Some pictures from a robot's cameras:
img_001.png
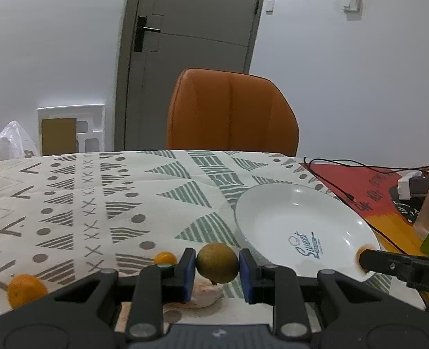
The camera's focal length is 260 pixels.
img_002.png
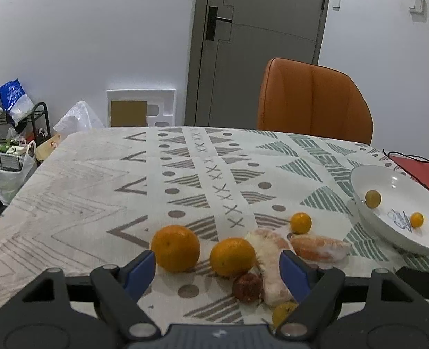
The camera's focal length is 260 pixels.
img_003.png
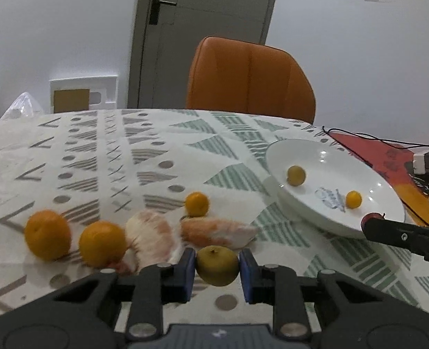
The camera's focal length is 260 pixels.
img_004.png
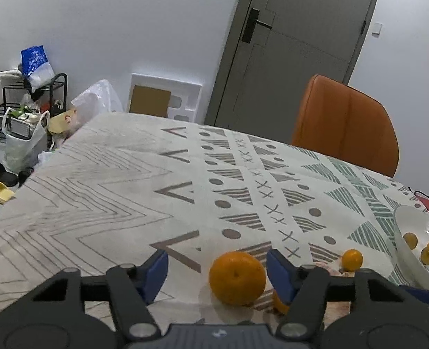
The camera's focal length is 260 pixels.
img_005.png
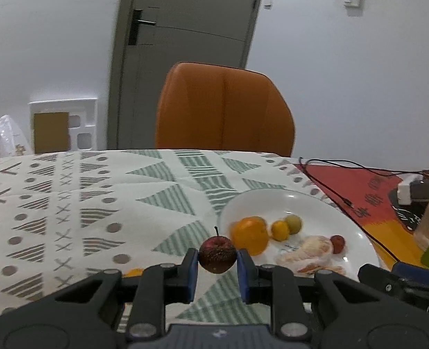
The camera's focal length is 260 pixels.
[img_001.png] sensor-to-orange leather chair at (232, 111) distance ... 32.6 in
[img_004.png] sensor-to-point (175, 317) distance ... 6.2 in
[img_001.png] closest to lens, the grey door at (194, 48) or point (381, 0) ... point (381, 0)
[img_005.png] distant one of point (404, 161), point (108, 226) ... point (404, 161)
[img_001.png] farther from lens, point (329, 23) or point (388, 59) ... point (329, 23)
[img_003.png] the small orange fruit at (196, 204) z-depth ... 9.7 in
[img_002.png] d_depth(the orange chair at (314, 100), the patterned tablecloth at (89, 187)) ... 19.7 in
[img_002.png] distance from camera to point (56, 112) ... 59.3 in
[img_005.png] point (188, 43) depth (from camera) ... 57.7 in
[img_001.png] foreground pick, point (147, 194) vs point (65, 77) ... point (147, 194)
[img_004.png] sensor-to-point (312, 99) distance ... 26.2 in
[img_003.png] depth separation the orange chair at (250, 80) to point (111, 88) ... 26.4 in
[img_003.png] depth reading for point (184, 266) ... 4.3 in
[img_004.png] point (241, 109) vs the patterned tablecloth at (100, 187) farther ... point (241, 109)
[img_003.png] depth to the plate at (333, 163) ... 14.6 in
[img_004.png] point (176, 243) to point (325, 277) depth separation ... 5.0 in
